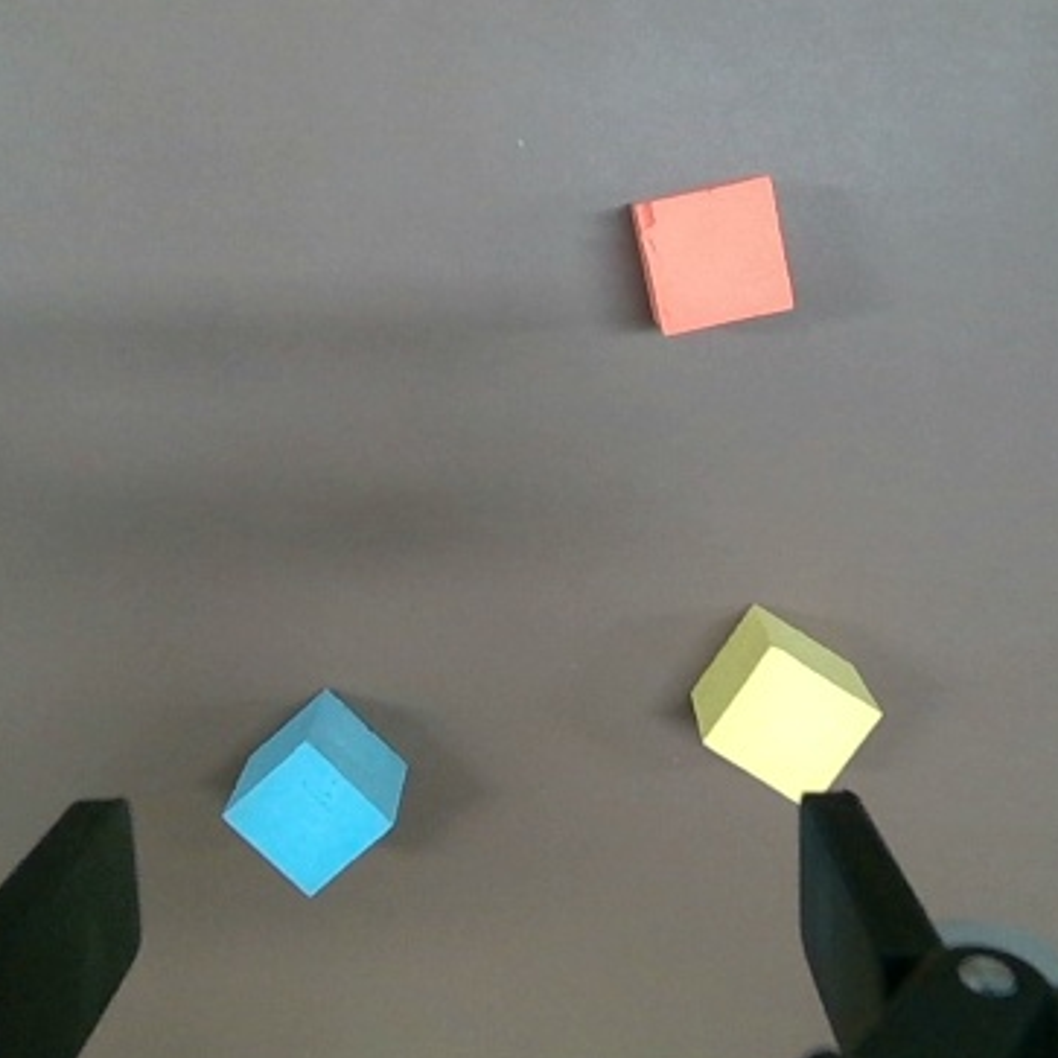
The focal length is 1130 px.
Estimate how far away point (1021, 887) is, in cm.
60.5
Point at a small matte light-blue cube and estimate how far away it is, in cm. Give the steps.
Position in the image: (316, 800)
Edges: (261, 851), (376, 736)
Span in the image = √((376 − 261)² + (851 − 736)²) = 163 px
Physical span ≈ 7.8 cm
Distance from the camera = focal length × physical span / span in the image = 1130 × 7.8 / 163 = 54.1 cm
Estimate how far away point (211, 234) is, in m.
0.56
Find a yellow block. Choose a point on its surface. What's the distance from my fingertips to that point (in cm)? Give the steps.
Where the fingertips would meet: pixel (471, 808), depth ≈ 16.4 cm
Yellow block: pixel (782, 706), depth ≈ 52.9 cm
Ahead = object depth − fingertip depth = 52.9 − 16.4 = 36.5 cm
Right of the fingertips ≈ 12.2 cm
Down from the fingertips ≈ 8.5 cm
Total distance = √(ahead² + right² + down²) = √(36.5² + 12.2² + 8.5²) = 39.4 cm
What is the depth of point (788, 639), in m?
0.55
